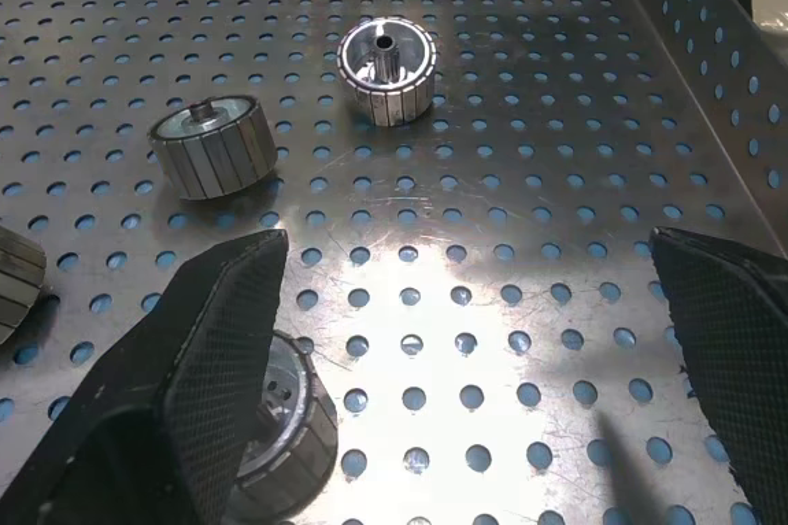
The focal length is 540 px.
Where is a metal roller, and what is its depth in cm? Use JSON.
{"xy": [213, 147], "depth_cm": 16.9}
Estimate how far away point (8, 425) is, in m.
0.141
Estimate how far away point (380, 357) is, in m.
0.154
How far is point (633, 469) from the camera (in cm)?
13.4
